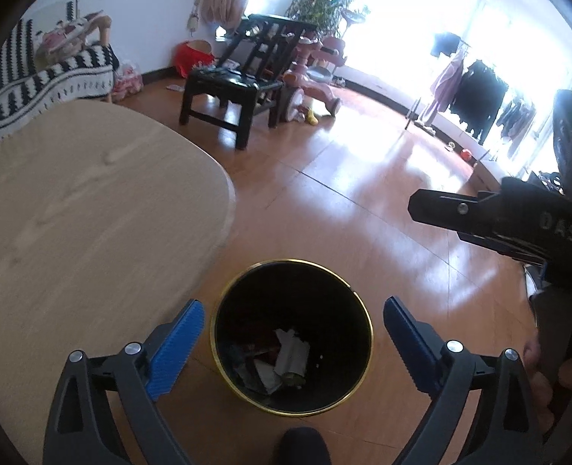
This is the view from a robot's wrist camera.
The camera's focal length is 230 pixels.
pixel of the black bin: <330, 289>
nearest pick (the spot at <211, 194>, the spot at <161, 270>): spot at <161, 270>
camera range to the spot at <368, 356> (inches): 11.8
